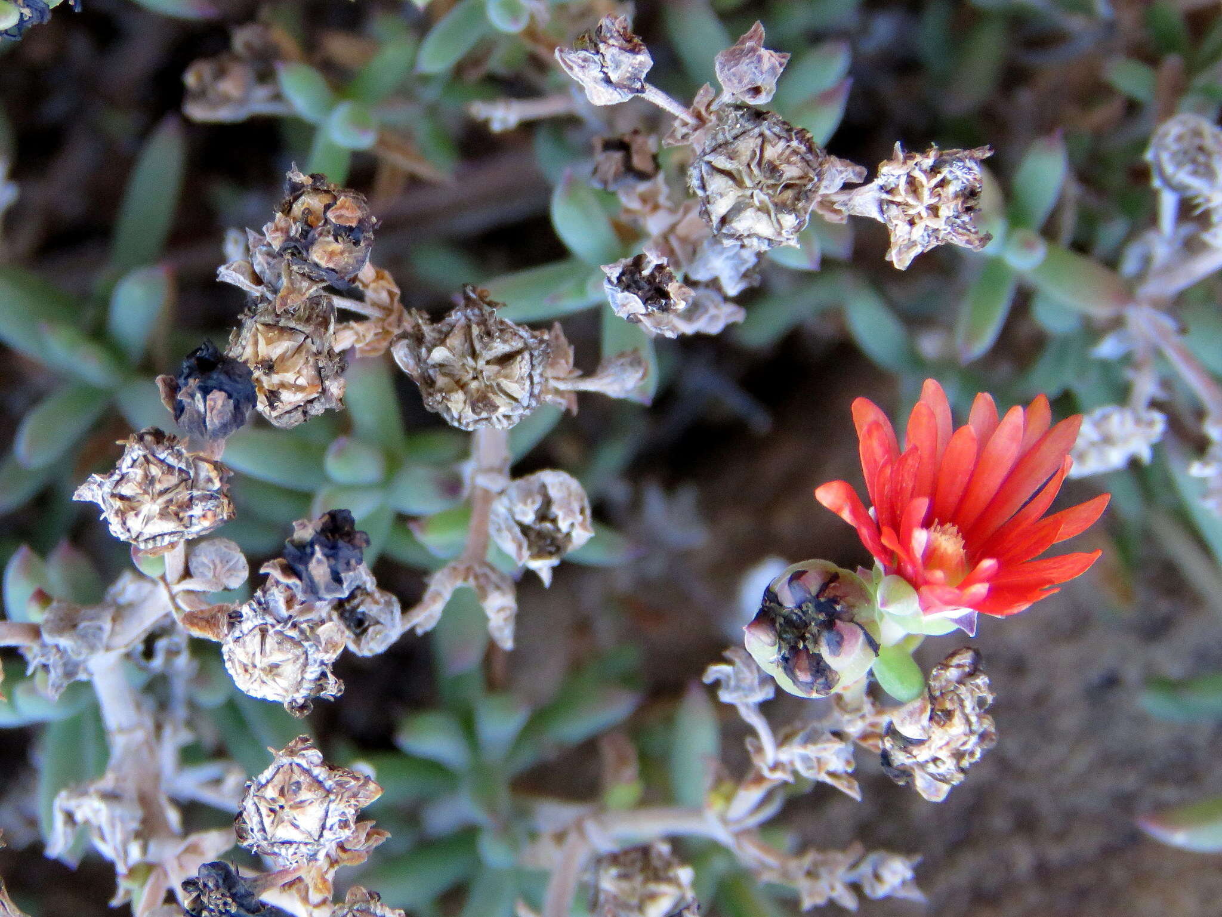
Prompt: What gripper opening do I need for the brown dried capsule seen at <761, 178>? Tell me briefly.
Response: Edge to edge, the brown dried capsule seen at <761, 178> spans 0.010 meters.

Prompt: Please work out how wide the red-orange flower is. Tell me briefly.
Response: From the image, the width of the red-orange flower is estimated at 0.018 meters.

